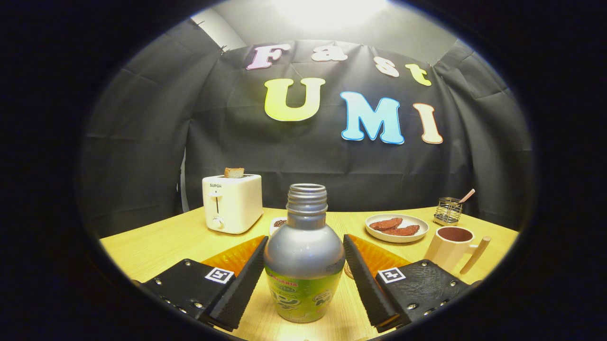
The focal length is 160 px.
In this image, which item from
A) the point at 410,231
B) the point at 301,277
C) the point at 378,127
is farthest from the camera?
the point at 378,127

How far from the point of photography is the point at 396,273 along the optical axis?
0.210 feet

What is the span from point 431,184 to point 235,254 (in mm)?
875

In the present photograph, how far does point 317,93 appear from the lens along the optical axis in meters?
0.631

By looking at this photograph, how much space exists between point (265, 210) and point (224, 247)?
0.291 metres

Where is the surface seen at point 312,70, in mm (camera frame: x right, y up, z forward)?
(24, 646, 643)

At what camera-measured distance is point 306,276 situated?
3.46 inches

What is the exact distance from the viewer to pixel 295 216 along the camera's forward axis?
10.7 centimetres

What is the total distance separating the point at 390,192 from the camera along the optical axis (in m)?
0.622

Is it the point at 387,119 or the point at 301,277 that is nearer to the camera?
the point at 301,277

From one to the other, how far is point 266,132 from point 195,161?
1.322ft

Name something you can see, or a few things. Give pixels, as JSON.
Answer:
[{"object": "wooden table", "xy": [156, 244]}]

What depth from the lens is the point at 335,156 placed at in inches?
24.56

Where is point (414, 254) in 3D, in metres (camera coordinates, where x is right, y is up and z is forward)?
(0.213, -0.180, 0.219)

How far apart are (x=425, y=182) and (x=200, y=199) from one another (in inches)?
44.53

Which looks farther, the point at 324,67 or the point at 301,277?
the point at 324,67

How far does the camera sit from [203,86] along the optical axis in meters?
0.623

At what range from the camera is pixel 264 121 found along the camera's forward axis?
628 mm
